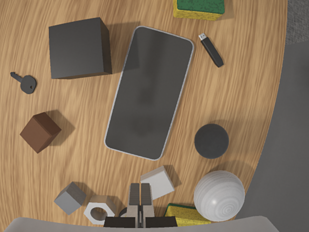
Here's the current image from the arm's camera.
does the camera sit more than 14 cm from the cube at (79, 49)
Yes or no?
yes

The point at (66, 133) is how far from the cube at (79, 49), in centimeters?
12.0 cm

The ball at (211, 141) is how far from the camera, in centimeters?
21.6 cm

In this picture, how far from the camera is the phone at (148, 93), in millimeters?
237 mm

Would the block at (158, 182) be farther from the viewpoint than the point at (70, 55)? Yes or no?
yes

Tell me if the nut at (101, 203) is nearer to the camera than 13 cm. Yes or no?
no

